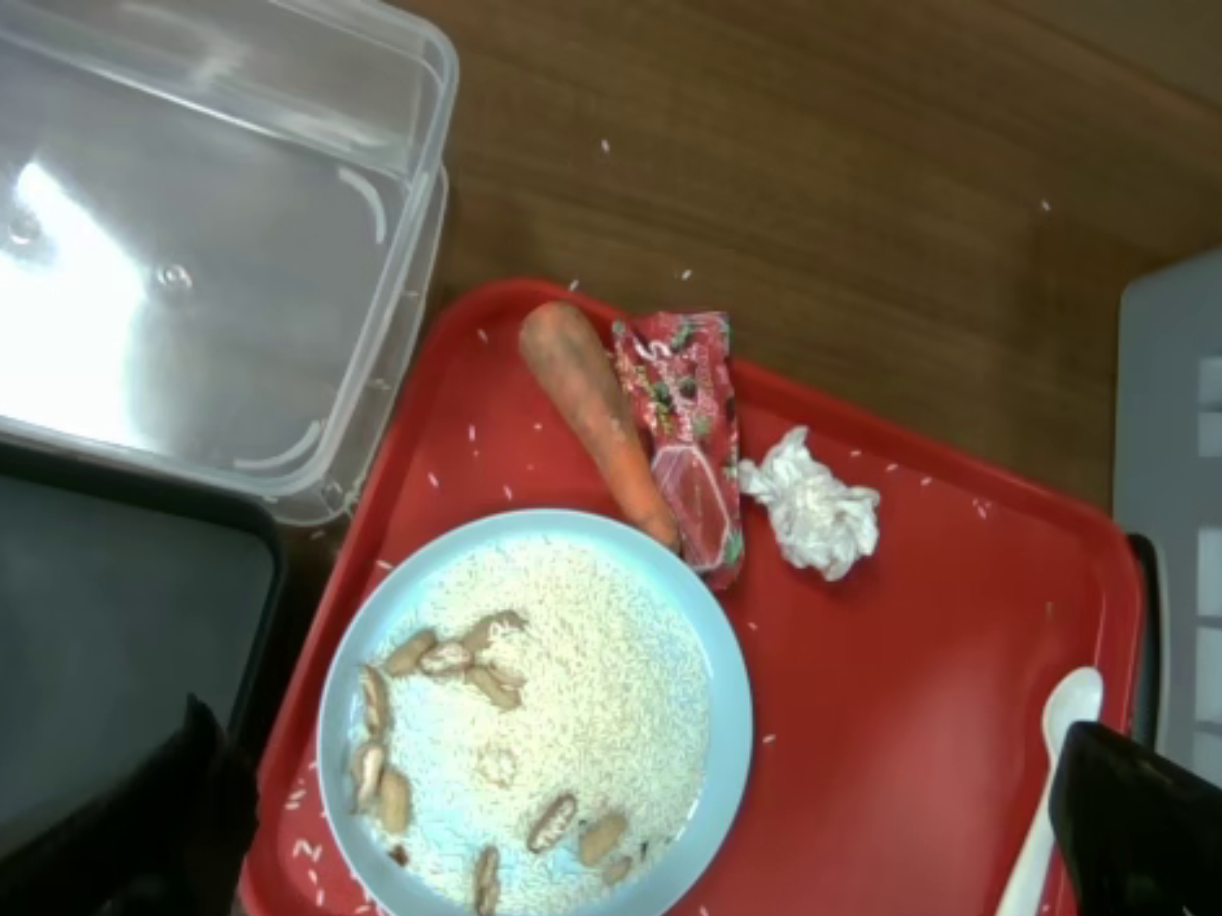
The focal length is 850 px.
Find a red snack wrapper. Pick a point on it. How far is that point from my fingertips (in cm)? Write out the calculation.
Where the fingertips would meet: at (644, 768), depth ≈ 9.5 cm
Red snack wrapper: at (670, 346), depth ≈ 40.0 cm
Ahead = object depth - fingertip depth = 40.0 - 9.5 = 30.5 cm
Right of the fingertips ≈ 0.9 cm
Down from the fingertips ≈ -9.2 cm
Distance = √(ahead² + right² + down²) = √(30.5² + 0.9² + (-9.2)²) = 31.9 cm
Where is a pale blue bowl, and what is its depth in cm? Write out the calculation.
Position in the image: (642, 896)
Edge pixels: (320, 721), (751, 721)
Apparent span = 751 - 320 = 431 px
Actual span ≈ 18.5 cm
Distance = focal length × actual span / apparent span = 850 × 18.5 / 431 = 36.5 cm
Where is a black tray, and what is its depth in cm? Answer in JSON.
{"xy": [55, 585], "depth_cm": 32.4}
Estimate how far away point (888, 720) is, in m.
0.420
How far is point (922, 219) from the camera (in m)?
0.485
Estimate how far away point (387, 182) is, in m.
0.390
